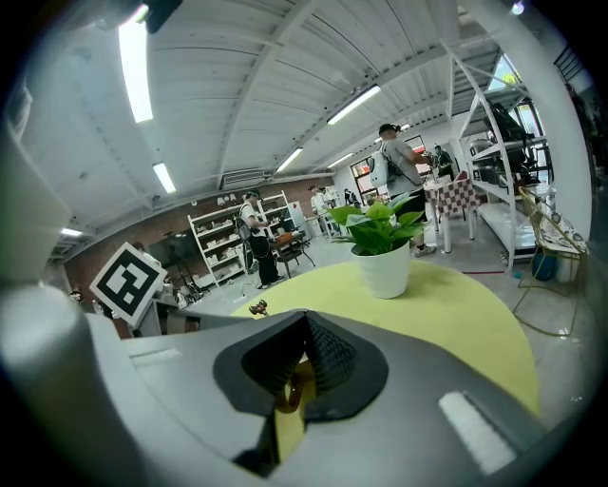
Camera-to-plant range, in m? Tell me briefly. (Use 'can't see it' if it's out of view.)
Estimated at 0.22m.
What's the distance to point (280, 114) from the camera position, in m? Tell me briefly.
Close to 2.00m.
